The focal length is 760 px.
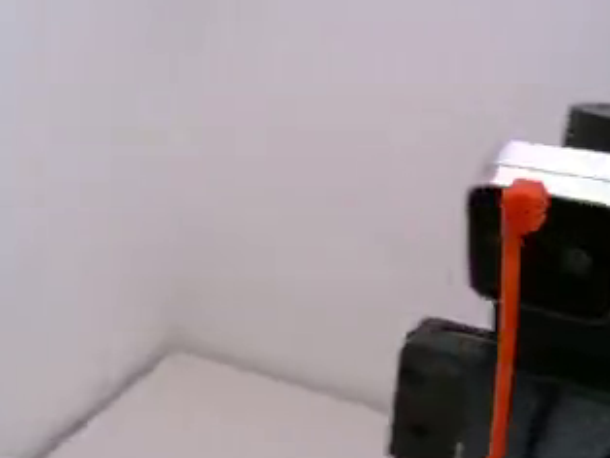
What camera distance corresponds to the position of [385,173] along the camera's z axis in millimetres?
955

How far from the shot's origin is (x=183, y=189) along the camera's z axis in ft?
3.370

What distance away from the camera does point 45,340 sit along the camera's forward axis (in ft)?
2.574

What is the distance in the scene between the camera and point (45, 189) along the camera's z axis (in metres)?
0.736

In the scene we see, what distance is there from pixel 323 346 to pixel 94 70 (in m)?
0.480

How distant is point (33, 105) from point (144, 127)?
0.207 meters

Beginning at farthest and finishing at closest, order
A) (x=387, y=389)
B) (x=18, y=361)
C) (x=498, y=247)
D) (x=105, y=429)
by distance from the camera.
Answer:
(x=387, y=389)
(x=105, y=429)
(x=18, y=361)
(x=498, y=247)

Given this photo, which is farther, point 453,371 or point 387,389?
point 387,389

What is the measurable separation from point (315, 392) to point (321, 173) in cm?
30.9

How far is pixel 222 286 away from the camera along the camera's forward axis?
1070 mm

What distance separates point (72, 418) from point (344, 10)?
22.76 inches

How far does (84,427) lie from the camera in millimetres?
884

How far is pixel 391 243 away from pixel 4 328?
1.564 ft

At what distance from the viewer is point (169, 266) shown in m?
1.036

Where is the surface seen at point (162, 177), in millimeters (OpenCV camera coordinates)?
(-179, -63, 959)

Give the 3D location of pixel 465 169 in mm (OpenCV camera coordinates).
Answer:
(193, -71, 921)

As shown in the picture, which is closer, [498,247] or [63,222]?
[498,247]

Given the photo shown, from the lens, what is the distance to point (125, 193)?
2.890 feet

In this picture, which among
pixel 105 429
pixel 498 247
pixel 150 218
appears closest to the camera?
pixel 498 247

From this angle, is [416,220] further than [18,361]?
Yes

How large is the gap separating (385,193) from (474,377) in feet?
2.442

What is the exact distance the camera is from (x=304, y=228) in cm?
100.8

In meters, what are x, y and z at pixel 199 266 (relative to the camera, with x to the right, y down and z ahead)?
(-0.150, 0.054, 1.075)
